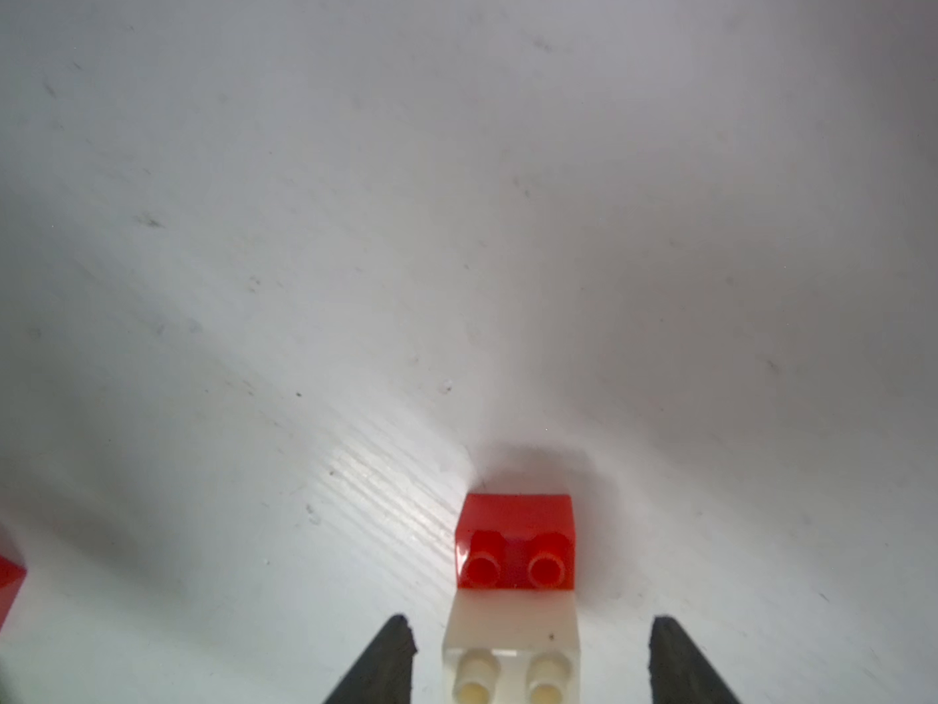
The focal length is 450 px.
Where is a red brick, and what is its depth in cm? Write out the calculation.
Position in the image: (514, 539)
Edge pixels: (454, 541), (575, 542)
Apparent size = sqrt((575 - 454)^2 + (542 - 541)^2) = 121 px
Actual size ≈ 3.1 cm
Distance = focal length * actual size / apparent size = 450 * 3.1 / 121 = 11.5 cm
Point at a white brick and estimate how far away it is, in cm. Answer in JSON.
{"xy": [510, 697], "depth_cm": 10.3}
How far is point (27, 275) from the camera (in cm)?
11.3
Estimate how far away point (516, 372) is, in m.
0.121
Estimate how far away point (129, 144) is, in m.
0.105
